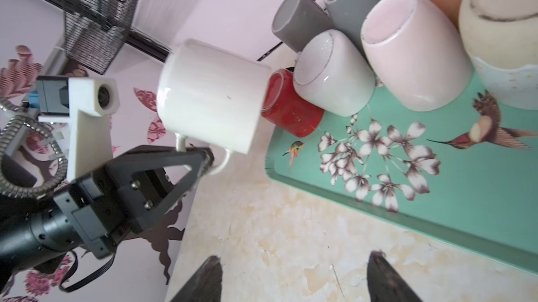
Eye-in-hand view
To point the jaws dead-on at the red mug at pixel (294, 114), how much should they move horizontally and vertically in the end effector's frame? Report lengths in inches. left: 0.1 inches, down: 1.9 inches
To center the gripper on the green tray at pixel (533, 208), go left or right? right
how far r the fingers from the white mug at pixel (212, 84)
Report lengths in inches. 5.8 inches
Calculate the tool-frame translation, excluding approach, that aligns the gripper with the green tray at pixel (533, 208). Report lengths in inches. right: 7.1 inches, down: 1.4 inches
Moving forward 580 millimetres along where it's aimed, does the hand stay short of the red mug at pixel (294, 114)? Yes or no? no
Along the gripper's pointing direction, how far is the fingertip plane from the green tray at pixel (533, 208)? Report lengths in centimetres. 7.2 centimetres
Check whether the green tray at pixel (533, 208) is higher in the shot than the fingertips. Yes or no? yes
